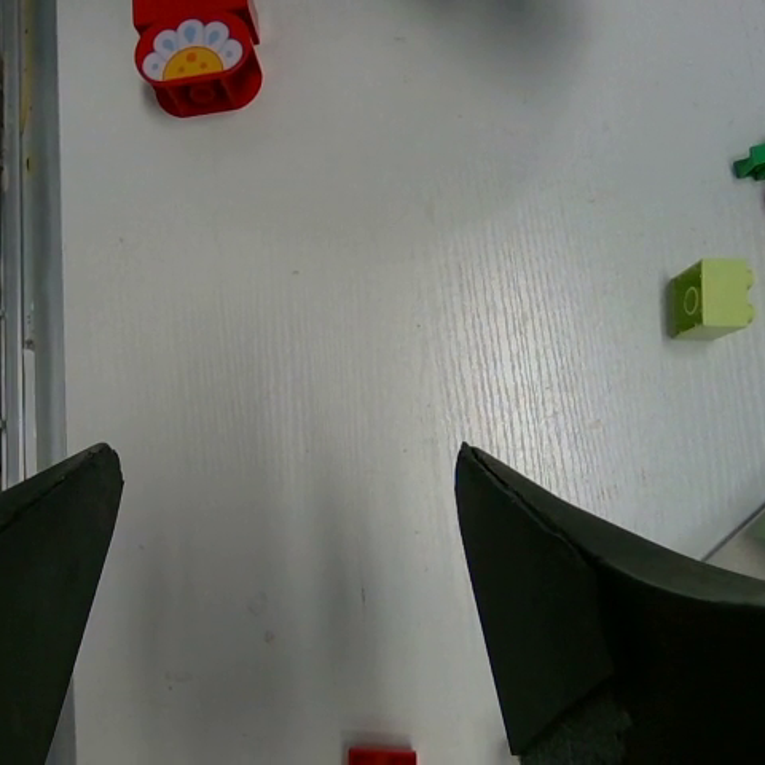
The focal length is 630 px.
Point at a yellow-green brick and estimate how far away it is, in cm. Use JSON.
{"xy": [711, 297], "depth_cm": 28.0}
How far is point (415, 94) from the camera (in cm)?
34.2
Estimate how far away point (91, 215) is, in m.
0.359
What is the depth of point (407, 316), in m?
0.328
